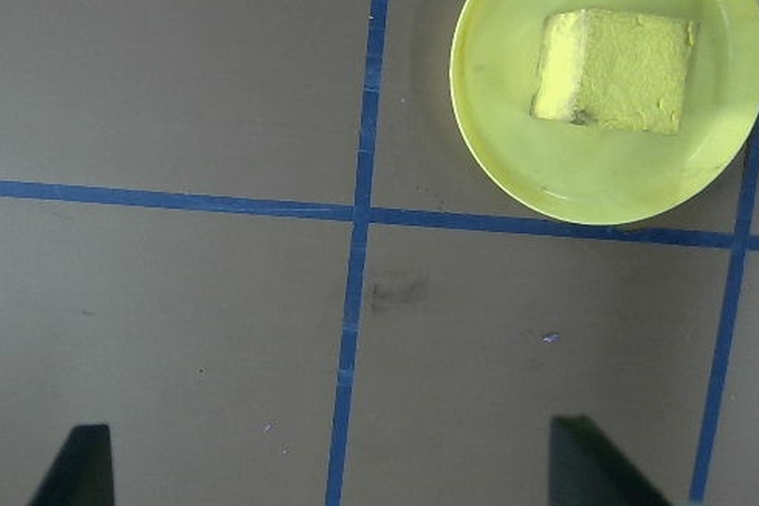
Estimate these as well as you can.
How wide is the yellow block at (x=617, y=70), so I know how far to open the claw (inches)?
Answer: Around 3.1 in
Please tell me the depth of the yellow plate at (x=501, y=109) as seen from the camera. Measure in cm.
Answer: Around 43.1 cm
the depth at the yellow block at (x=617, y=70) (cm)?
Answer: Around 36.9 cm
